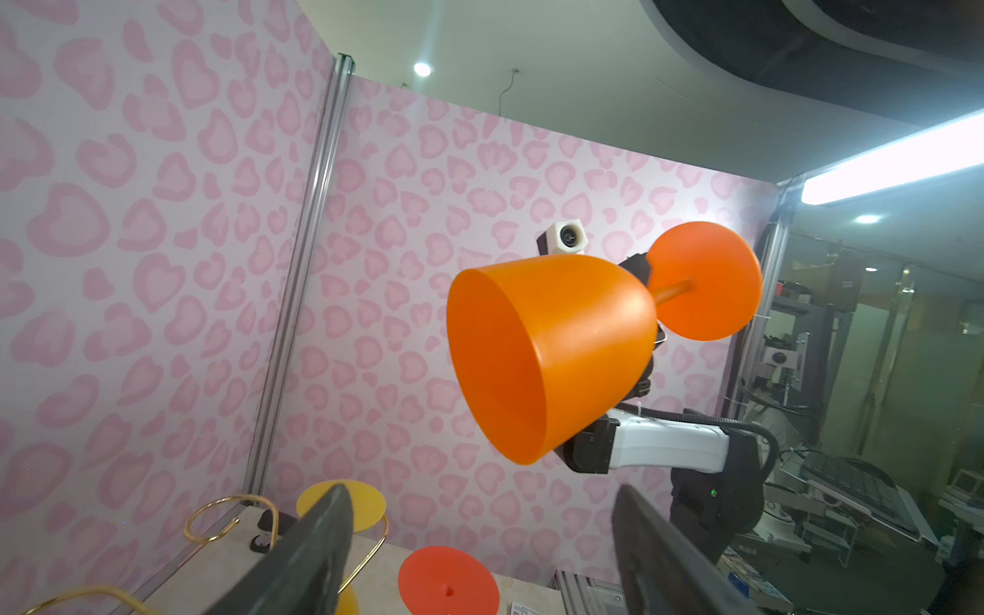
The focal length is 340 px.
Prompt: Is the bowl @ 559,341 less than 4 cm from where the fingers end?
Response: nope

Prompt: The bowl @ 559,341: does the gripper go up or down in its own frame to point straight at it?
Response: up

